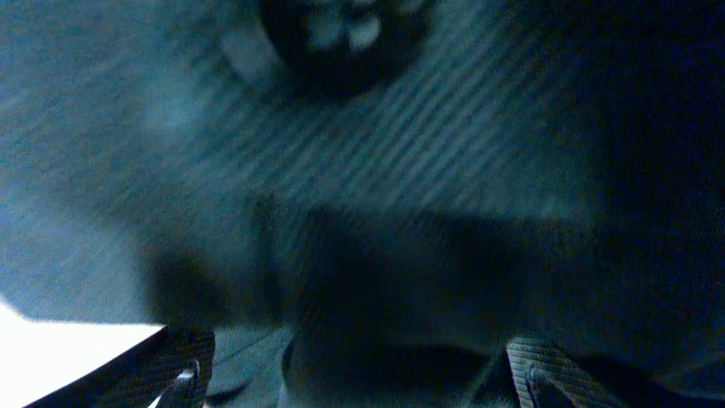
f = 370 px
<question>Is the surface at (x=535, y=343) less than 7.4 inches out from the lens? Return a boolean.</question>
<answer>true</answer>
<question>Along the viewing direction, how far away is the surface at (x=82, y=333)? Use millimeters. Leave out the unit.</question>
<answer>157</answer>
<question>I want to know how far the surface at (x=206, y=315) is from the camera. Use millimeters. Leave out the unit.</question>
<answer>84</answer>
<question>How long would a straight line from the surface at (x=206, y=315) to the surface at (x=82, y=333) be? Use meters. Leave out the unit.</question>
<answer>0.116</answer>
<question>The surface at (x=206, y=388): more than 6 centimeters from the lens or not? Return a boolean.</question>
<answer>true</answer>
